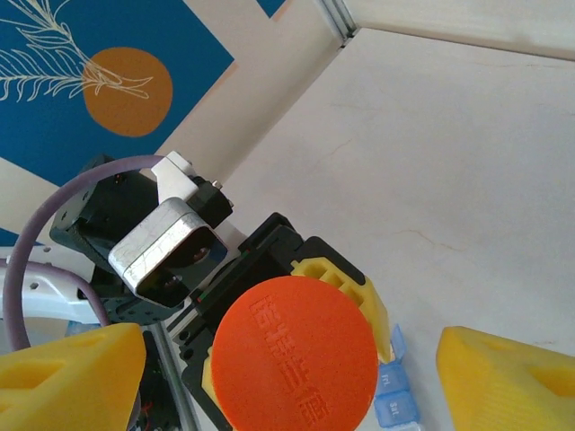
Looking through the camera, the orange cap at (296, 355) is about 10.2 centimeters away.
Looking through the camera, the surface at (338, 141) is about 62.1 centimeters away.
From the viewpoint of this photo, the surface at (378, 60) is 66.1 centimeters away.
The camera sees the surface at (421, 309) at a depth of 41.0 centimeters.
The camera is separated from the surface at (306, 172) by 62.8 centimeters.
As far as I can tell, the surface at (101, 97) is 62.7 centimeters from the camera.
The camera's distance to the surface at (66, 119) comes out to 61.6 centimeters.
